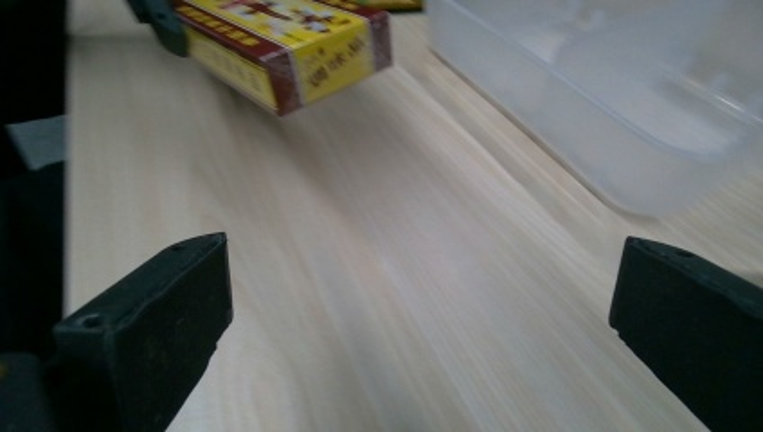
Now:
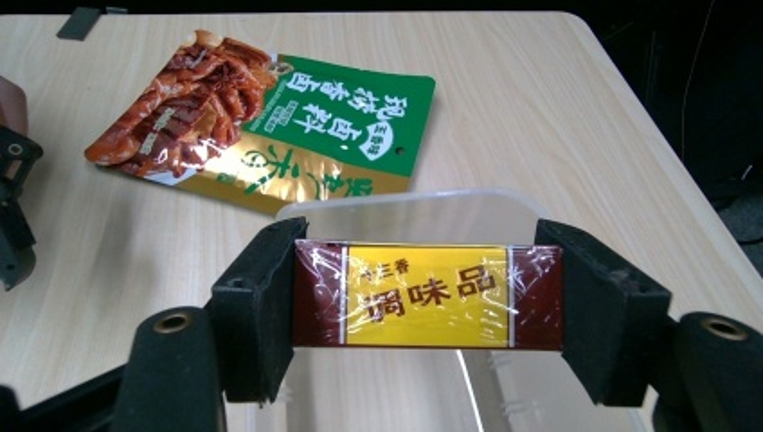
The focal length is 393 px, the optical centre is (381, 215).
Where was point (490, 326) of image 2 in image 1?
out of view
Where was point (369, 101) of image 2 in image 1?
out of view
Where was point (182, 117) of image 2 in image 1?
out of view
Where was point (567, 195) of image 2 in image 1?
out of view
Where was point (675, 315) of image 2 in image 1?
out of view
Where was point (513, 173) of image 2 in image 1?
out of view
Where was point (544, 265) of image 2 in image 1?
out of view
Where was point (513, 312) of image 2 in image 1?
out of view
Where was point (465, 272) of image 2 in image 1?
out of view
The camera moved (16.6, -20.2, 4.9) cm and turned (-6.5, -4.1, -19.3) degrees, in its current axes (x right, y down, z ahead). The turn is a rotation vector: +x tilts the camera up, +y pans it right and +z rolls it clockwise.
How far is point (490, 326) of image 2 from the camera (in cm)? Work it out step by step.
Match in image 1: out of view, so can't triangulate
Depth by eye ≈ 8.3 cm
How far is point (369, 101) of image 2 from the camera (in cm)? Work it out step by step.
Match in image 1: out of view, so can't triangulate
Depth by eye ≈ 33.1 cm
